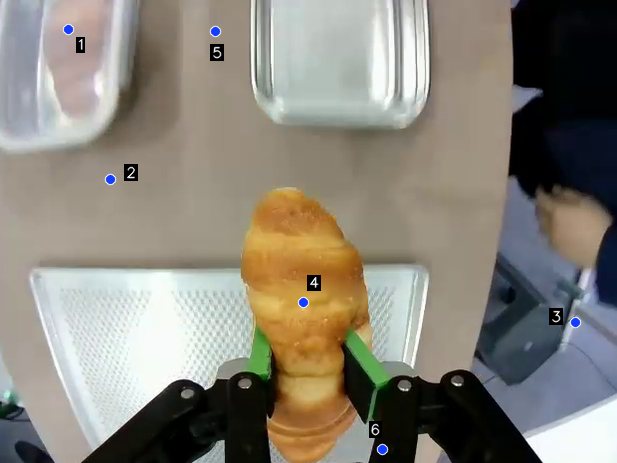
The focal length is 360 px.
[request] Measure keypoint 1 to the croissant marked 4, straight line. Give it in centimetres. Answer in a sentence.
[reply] It comes to 28.8cm.
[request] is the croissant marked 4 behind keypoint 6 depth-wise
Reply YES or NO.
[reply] YES
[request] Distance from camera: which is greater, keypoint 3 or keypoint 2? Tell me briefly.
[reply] Keypoint 3, by depth.
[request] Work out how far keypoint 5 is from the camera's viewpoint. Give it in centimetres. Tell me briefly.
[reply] 26.6cm from the camera.
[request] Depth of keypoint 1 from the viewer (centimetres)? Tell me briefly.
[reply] Approximately 21.4cm.
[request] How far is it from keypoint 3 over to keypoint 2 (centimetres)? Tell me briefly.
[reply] approx 201.8cm
